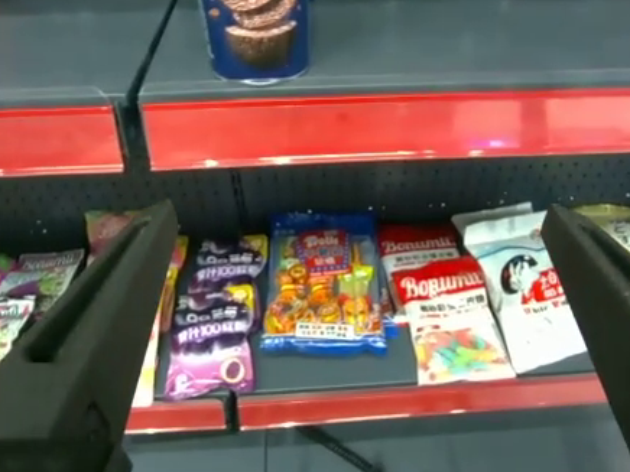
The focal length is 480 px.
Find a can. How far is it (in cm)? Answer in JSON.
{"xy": [252, 2], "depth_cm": 25.6}
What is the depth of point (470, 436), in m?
0.95
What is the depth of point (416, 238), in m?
0.75
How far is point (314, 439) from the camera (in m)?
0.94
